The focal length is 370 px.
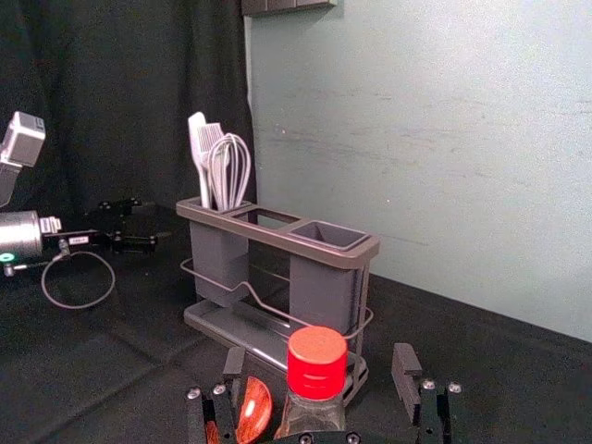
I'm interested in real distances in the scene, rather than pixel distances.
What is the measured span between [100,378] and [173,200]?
27.73 inches

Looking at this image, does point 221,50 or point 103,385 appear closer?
point 103,385

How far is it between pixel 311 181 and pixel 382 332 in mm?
591

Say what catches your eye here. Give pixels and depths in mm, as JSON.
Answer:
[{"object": "bottle", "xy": [316, 365], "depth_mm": 163}]

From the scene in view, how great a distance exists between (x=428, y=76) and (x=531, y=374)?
585 mm

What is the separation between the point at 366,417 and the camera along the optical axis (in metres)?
0.34

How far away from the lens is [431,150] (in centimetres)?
78.3

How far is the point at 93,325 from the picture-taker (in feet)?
1.51

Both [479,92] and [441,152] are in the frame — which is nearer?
[479,92]

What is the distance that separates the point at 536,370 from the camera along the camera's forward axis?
40.2 cm

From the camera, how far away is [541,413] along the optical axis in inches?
13.75

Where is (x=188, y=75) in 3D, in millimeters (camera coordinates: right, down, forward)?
(-276, -381, 933)

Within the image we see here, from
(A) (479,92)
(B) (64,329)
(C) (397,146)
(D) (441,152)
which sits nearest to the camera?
(B) (64,329)

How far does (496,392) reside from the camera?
373mm

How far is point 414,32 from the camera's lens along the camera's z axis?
2.422 feet

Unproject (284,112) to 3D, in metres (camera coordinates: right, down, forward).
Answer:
(-0.029, -0.299, 0.985)

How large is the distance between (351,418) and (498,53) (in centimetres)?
67.5

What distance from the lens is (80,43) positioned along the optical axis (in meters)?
0.77
